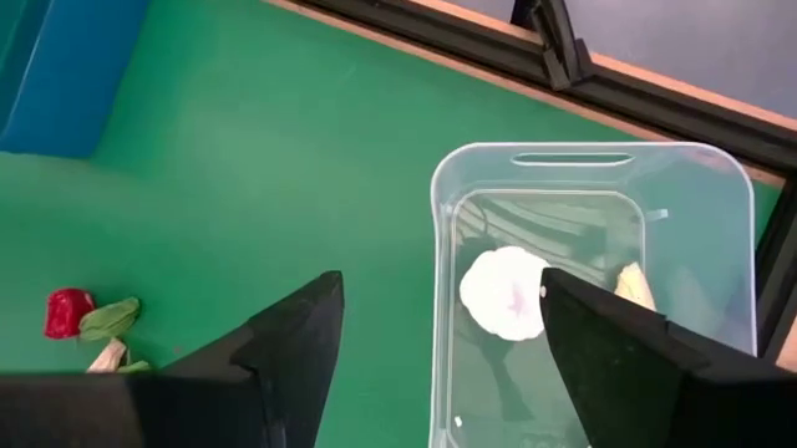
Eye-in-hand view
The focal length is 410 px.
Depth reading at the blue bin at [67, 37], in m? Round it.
About 0.26 meters
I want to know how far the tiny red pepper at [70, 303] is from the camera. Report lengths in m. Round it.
About 0.28 meters
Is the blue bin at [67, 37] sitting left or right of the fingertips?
Left
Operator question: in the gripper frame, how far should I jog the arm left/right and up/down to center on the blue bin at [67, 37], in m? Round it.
Left by 0.23 meters and up by 0.08 meters
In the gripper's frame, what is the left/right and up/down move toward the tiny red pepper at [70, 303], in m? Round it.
Left by 0.24 meters and down by 0.10 meters
